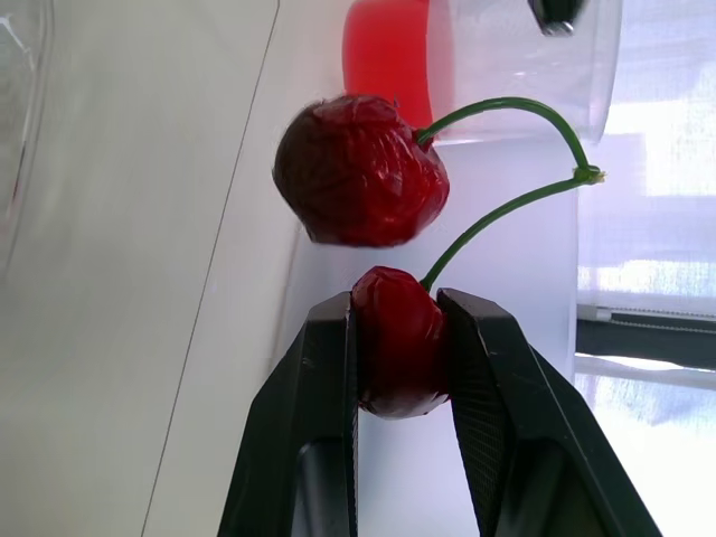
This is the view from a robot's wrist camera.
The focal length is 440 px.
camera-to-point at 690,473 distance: 0.664 m.
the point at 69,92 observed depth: 0.197 m.
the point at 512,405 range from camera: 0.061 m.
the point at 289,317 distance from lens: 0.356 m.
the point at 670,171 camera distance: 0.628 m.
